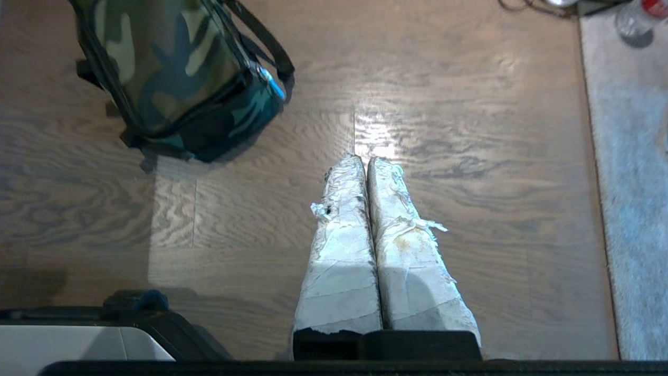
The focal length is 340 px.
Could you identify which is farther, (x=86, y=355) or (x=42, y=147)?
(x=42, y=147)

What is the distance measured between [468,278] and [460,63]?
41.1 cm

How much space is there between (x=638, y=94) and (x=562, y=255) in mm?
351

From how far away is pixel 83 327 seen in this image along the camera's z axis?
36.0 cm

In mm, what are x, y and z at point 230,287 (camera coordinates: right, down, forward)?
(-185, 178, 612)

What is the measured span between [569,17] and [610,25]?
7.8 cm

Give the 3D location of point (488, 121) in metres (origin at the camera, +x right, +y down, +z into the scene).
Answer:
(0.295, -0.126, 0.647)

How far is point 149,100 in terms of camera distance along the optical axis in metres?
0.49

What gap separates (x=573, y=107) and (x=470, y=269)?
37.3 centimetres

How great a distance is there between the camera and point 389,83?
66.3cm

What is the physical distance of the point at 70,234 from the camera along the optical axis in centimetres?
63.0

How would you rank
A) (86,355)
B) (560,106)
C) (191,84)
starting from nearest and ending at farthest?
1. (86,355)
2. (191,84)
3. (560,106)

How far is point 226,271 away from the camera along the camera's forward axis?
616mm

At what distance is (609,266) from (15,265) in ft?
3.57

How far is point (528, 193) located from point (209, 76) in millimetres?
582

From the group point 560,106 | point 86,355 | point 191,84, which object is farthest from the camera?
point 560,106

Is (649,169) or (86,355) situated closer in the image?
(86,355)

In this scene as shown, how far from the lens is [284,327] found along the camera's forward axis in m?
0.60

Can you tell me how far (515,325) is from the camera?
0.59 m

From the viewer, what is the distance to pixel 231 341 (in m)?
0.60

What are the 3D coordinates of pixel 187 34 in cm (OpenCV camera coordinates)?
(-21.6, -22.6, 50.2)

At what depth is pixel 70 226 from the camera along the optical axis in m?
0.63
